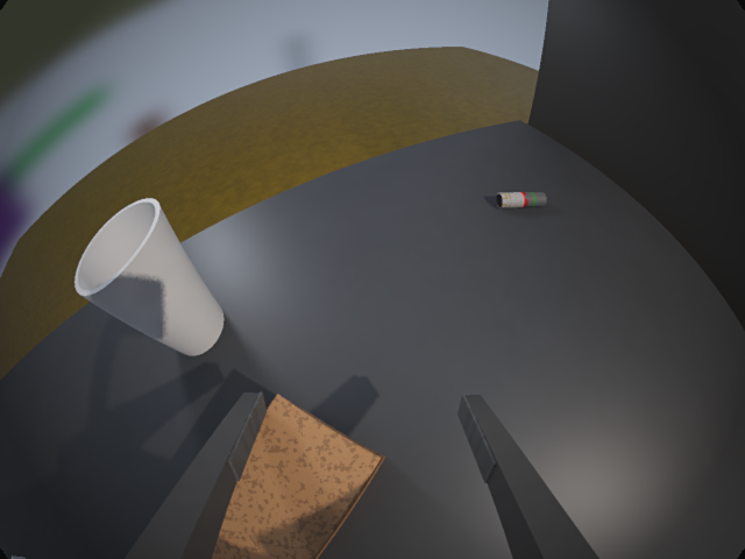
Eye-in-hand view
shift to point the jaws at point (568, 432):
Right 12.4 centimetres, down 4.9 centimetres
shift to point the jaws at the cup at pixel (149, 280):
Left 10.7 centimetres, up 4.5 centimetres
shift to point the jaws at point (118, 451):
Left 19.2 centimetres, down 8.7 centimetres
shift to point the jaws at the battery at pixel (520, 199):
Right 14.3 centimetres, up 8.3 centimetres
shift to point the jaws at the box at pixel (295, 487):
Left 2.6 centimetres, down 2.3 centimetres
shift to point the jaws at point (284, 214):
Left 7.4 centimetres, up 6.5 centimetres
